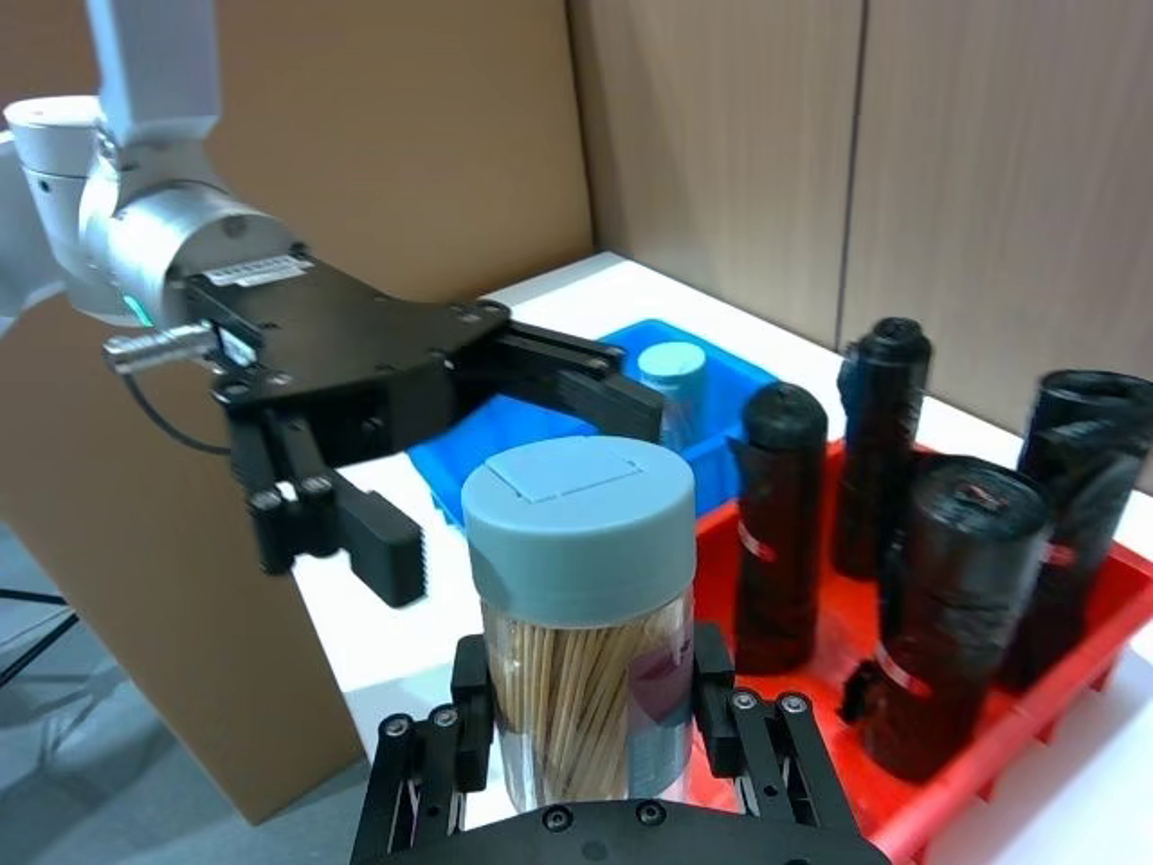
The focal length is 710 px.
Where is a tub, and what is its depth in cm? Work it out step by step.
Location: (581, 631)
Endpoints: (483, 632), (692, 607)
Size in pixels = √((692 - 483)² + (632 - 607)²) = 210 px
Real size ≈ 4.2 cm
Depth = focal length · real size / size in pixels = 710 · 4.2 / 210 = 14.2 cm
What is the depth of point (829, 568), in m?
0.443
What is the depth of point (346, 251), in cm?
76.9
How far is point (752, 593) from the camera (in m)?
0.357
